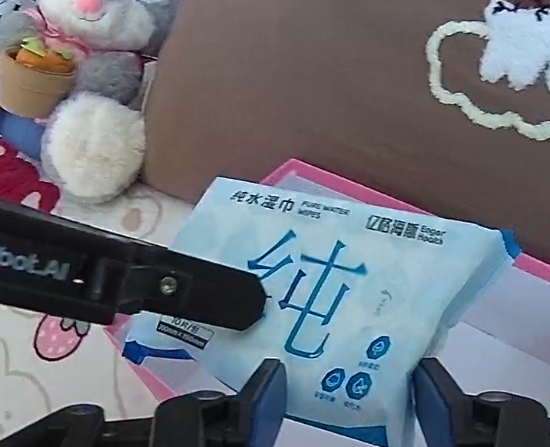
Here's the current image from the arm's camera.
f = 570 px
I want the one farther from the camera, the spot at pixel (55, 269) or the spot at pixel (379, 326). The spot at pixel (379, 326).
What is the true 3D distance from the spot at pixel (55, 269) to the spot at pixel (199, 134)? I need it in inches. 18.0 inches.
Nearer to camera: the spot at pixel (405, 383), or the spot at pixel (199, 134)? The spot at pixel (405, 383).
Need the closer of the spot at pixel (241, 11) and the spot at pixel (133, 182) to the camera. The spot at pixel (241, 11).
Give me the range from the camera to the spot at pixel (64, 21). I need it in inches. 23.5 inches.
